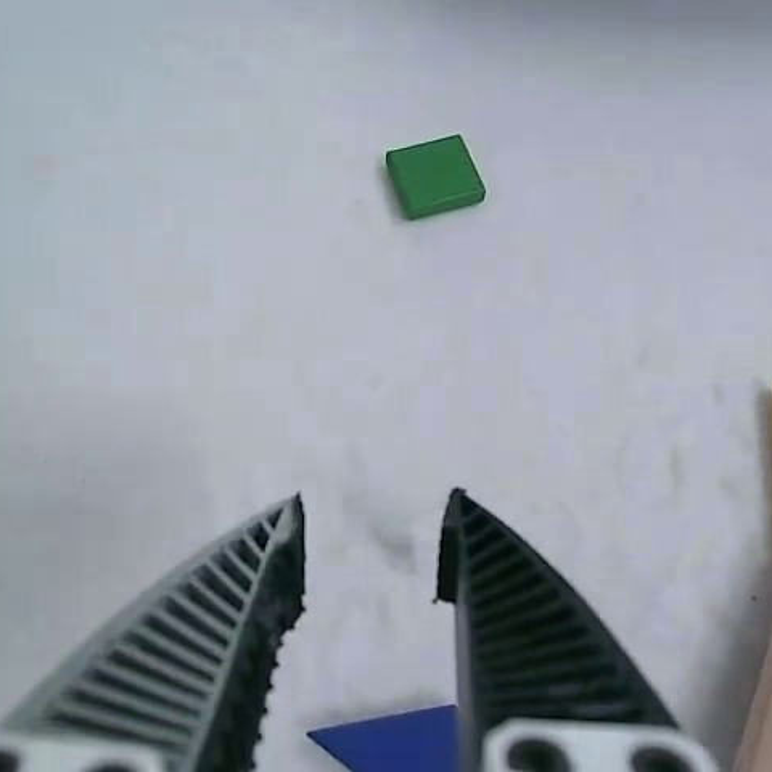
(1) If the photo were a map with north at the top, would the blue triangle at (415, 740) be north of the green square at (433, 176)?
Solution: no
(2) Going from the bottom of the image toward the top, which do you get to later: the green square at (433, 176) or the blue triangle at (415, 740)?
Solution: the green square
